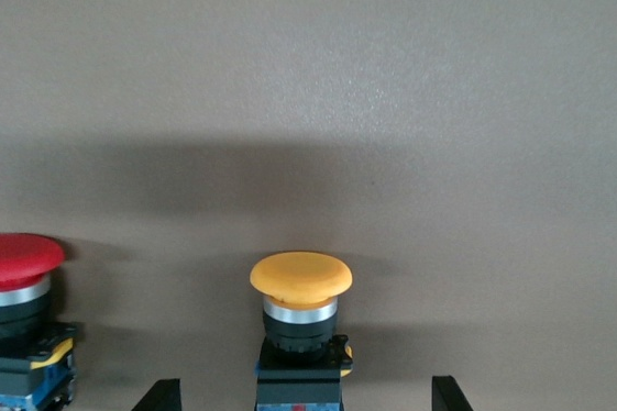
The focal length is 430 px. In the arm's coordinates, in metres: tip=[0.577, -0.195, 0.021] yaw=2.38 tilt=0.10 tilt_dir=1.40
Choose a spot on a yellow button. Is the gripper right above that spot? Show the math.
Yellow button: pixel (301, 344)
Spot straight below the gripper: (306, 380)
Offset right in the picture: about -0.002 m
Offset up in the picture: about 0.013 m
Picture right, in the arm's axes = (cos(yaw), sin(yaw)) = (cos(2.38), sin(2.38)) = (-0.724, 0.690)
Picture up, in the arm's axes = (-sin(yaw), cos(yaw)) = (-0.690, -0.724)
Move = offset right * picture right + offset up * picture up = -0.002 * (-0.724, 0.690) + 0.013 * (-0.690, -0.724) = (-0.008, -0.011) m
Goal = tip + move = (0.577, -0.195) + (-0.008, -0.011) = (0.569, -0.206) m
Distance to move = sqrt((-0.008)^2 + (-0.011)^2) = 0.014 m
Lined up (within 0.02 m)? 0.014 < 0.02, so yes
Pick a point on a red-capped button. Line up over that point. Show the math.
Red-capped button: pixel (13, 315)
Spot straight below the gripper: (306, 380)
Offset right in the picture: about -0.108 m
Offset up in the picture: about 0.029 m
Picture right, in the arm's axes = (cos(yaw), sin(yaw)) = (cos(2.38), sin(2.38)) = (-0.724, 0.690)
Picture up, in the arm's axes = (-sin(yaw), cos(yaw)) = (-0.690, -0.724)
Move = offset right * picture right + offset up * picture up = -0.108 * (-0.724, 0.690) + 0.029 * (-0.690, -0.724) = (0.058, -0.096) m
Goal = tip + move = (0.577, -0.195) + (0.058, -0.096) = (0.635, -0.291) m
Distance to move = sqrt(0.058^2 + (-0.096)^2) = 0.112 m
Already lined up (within 0.02 m)? 0.112 >= 0.02, so no
